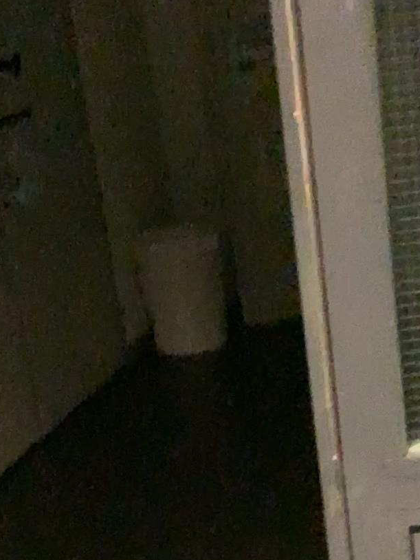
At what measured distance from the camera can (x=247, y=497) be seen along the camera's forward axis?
11.6 feet

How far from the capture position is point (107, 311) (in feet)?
16.3

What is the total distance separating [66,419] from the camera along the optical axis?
14.8ft

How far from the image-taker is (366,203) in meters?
1.08

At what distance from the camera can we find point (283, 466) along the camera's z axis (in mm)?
3733

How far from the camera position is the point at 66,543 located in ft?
11.1

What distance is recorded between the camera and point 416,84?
1.07 metres

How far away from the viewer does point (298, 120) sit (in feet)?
3.48
